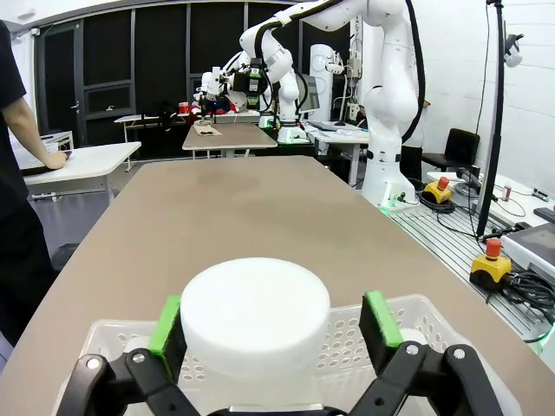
Measure the straight-line distance from point (368, 32) to point (96, 51). [m] Tell me briefly. -> It comes to 4.17m.
At what distance from the camera does point (231, 128) appear, in m? Tell me briefly. -> The depth is 2.54m.
Check if point (524, 92) is closer to camera than point (496, 31). -> Nope.
Which has the lower depth value, point (352, 100) or point (96, 51)? Tell me briefly. -> Point (96, 51) is nearer.
Need to know the nearer one: point (368, 32) or point (386, 289). Tell me briefly. -> The closer one is point (386, 289).
Could you tell me how far apart point (524, 92) and point (386, 289) really are, in m? Tell me briefly. -> Around 2.75m, point to point.
